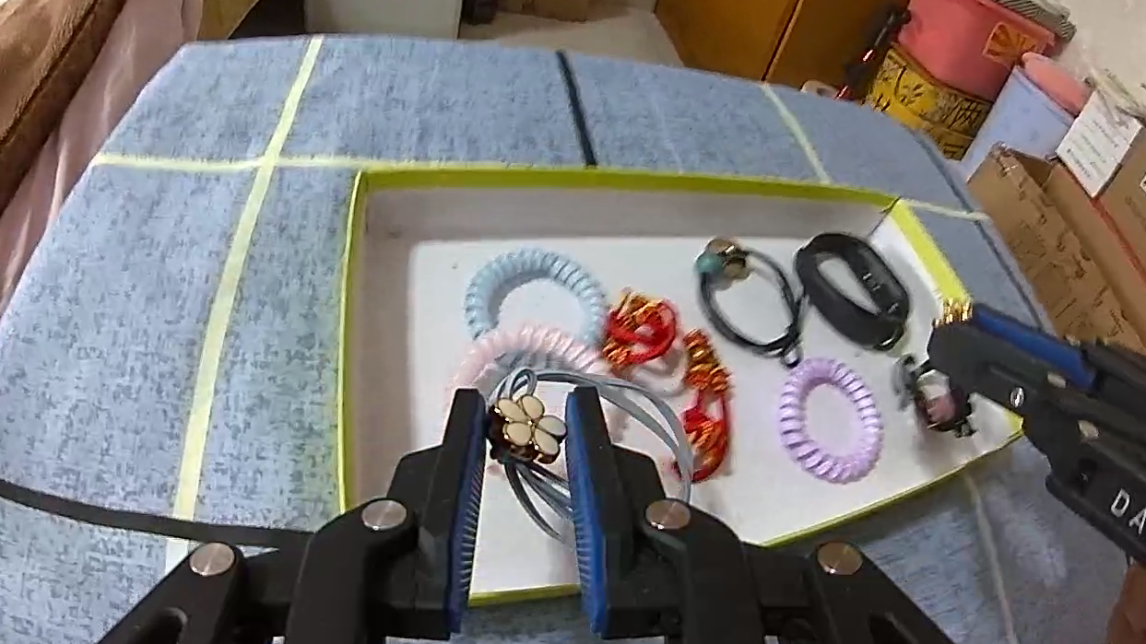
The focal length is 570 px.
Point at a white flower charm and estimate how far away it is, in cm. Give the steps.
Location: (533, 433)
Opposite edges: (497, 400), (558, 457)
Apparent span = sqrt((558 - 497)^2 + (457 - 400)^2) = 83 px
Actual span: about 1.7 cm
Distance from the camera = focal length * actual span / apparent span = 570 * 1.7 / 83 = 11.7 cm
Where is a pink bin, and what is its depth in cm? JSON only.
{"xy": [958, 34], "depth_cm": 74.6}
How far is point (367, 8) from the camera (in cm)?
122.4
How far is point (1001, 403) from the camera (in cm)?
11.9
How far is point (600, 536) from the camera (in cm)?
7.4
